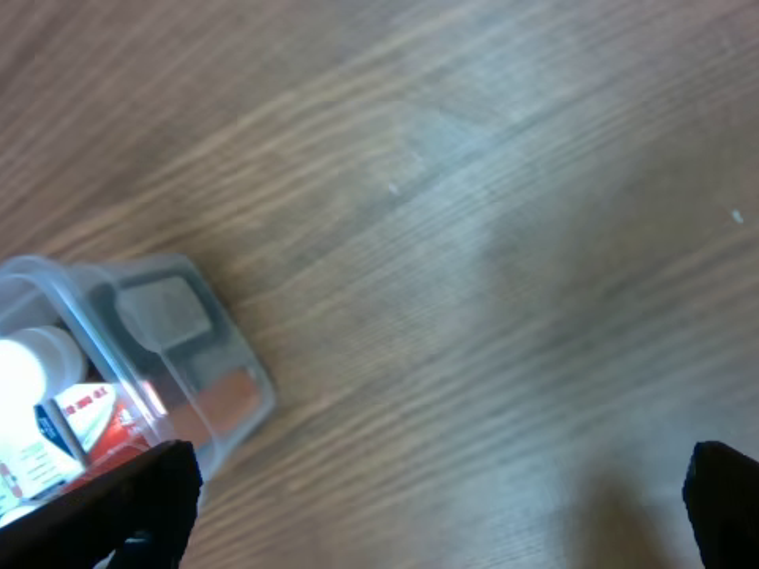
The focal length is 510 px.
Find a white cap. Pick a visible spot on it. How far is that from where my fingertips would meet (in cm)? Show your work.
Where the fingertips would meet: pixel (433, 470), depth ~ 9.5 cm
White cap: pixel (30, 364), depth ~ 19.9 cm
Forward = object depth - fingertip depth = 19.9 - 9.5 = 10.4 cm
Right of the fingertips ~ -15.8 cm
Down from the fingertips ~ -0.3 cm
Total distance = sqrt(forward**2 + right**2 + down**2) = sqrt(10.4**2 + (-15.8)**2 + (-0.3)**2) = 18.9 cm
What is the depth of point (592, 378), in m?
0.274
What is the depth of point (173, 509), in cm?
8.8
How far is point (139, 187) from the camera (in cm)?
30.4
